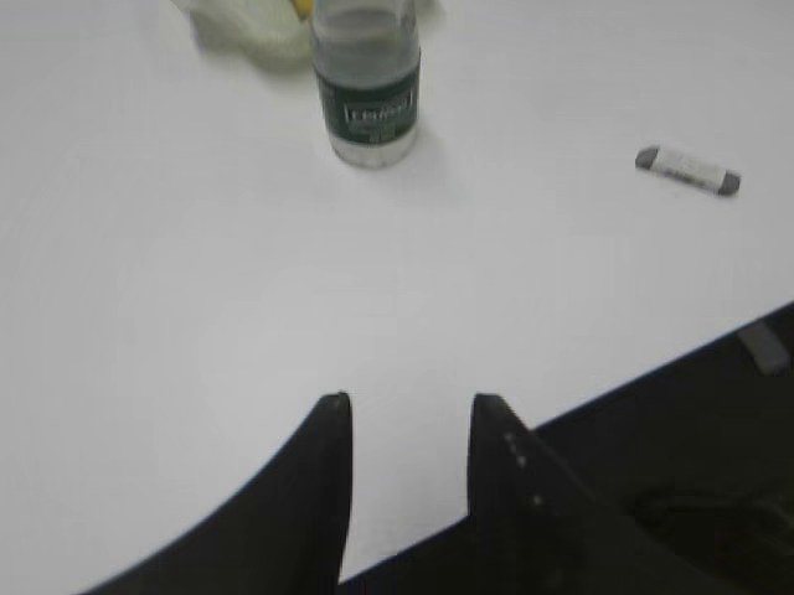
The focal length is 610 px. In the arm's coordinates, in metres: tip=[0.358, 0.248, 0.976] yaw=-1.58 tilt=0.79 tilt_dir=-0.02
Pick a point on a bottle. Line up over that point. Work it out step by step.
Bottle: at (365, 40)
Where the gripper would land: (398, 505)
Error right in the picture ≈ -0.020 m
Error up in the picture ≈ 0.222 m
Picture right, in the arm's axes = (cos(yaw), sin(yaw)) = (cos(-1.58), sin(-1.58)) = (-0.009, -1.000)
Picture up, in the arm's axes = (-sin(yaw), cos(yaw)) = (1.000, -0.009)
Move = error right · picture right + error up · picture up = -0.020 · (-0.009, -1.000) + 0.222 · (1.000, -0.009) = (0.222, 0.018) m
New position = tip + move = (0.358, 0.248) + (0.222, 0.018) = (0.580, 0.266) m
Distance to move = √(0.222² + 0.018²) = 0.223 m
Lined up before the move (within 0.02 m)? 0.223 ≥ 0.02, so no
